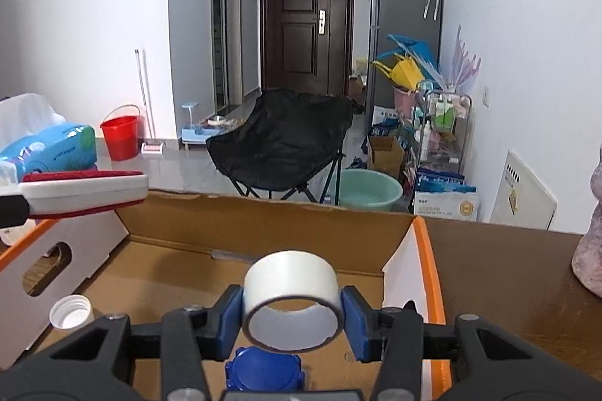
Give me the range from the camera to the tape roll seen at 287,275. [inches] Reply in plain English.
From the viewpoint of this photo, the tape roll seen at 287,275 is 5.3in away.
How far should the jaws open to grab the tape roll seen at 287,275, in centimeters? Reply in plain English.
Side to side, the width of the tape roll seen at 287,275 is about 3.6cm.
